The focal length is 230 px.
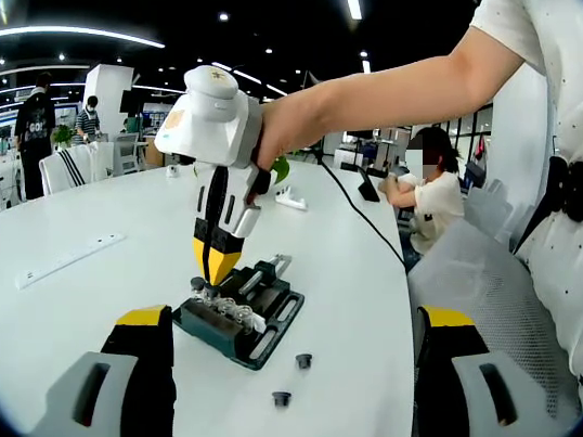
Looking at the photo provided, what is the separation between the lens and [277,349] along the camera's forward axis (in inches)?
9.40

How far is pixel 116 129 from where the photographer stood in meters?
3.210

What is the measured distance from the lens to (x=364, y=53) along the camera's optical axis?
110.73 inches

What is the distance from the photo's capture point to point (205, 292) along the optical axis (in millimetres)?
232

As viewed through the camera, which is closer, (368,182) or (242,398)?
(242,398)

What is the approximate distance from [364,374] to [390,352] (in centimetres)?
5.5

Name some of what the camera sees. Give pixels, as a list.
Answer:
- vise (258, 332)

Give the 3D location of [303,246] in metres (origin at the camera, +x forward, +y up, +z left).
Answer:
(0.485, -0.060, -0.027)

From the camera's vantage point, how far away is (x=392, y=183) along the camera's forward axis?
0.950m

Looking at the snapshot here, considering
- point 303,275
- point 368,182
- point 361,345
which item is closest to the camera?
point 361,345

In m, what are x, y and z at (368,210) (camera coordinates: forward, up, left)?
(0.780, 0.026, -0.277)

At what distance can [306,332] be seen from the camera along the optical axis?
0.892 feet

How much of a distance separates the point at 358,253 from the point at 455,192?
66.0cm

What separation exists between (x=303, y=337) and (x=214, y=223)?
182mm

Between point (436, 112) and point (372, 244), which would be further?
point (372, 244)

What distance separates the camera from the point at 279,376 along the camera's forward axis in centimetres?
20.4

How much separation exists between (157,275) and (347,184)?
985mm

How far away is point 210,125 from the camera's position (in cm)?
13.9
